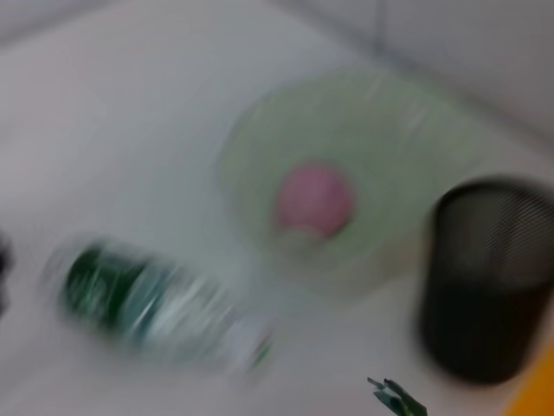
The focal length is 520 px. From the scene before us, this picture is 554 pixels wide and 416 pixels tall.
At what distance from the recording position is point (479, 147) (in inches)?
21.21

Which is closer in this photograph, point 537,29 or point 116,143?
point 537,29

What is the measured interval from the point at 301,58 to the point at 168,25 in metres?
0.250

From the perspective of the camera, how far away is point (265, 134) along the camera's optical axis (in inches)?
23.70

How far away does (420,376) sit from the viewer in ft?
1.269

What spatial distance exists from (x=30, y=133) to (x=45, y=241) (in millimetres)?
199

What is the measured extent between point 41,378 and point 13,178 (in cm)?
27.2

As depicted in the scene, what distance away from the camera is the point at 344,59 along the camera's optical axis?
68.9 cm

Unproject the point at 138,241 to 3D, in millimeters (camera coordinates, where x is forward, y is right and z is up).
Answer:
(503, -138, -31)

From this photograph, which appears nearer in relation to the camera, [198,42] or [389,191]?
[389,191]

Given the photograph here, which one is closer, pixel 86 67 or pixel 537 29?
pixel 537 29

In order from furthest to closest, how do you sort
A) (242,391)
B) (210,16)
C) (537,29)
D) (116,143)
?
(210,16)
(116,143)
(537,29)
(242,391)

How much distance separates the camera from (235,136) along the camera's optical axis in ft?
1.990

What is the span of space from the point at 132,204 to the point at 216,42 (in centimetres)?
32.8

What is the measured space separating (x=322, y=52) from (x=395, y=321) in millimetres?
419

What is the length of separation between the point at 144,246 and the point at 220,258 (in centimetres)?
7.7

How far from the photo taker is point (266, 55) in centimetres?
71.7

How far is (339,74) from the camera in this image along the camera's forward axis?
0.665 m

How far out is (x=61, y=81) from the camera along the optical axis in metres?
0.736

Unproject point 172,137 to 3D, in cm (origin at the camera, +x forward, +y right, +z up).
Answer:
(61.3, -12.9, 8.4)

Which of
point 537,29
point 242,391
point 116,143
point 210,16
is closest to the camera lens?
point 242,391

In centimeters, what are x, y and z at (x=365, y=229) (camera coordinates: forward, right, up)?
(48.4, 7.7, -1.9)

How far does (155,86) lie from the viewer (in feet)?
2.287
